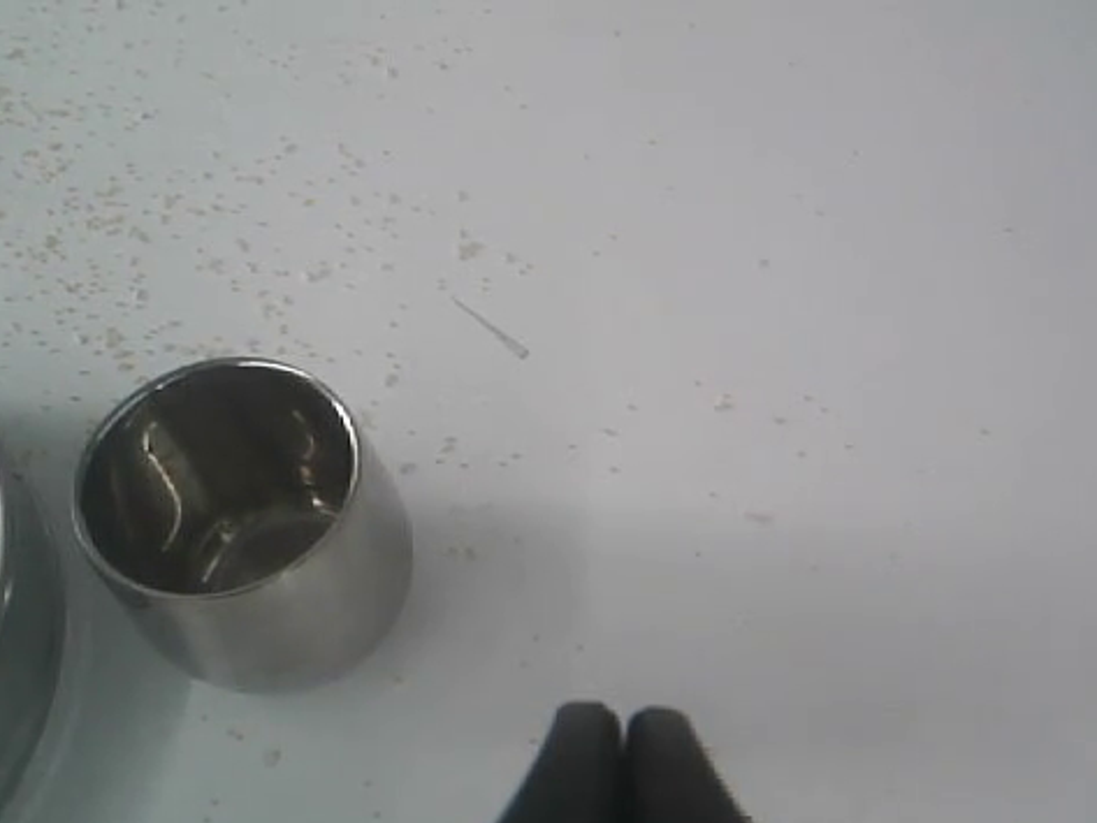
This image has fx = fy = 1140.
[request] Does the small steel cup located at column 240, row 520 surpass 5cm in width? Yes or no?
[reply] Yes
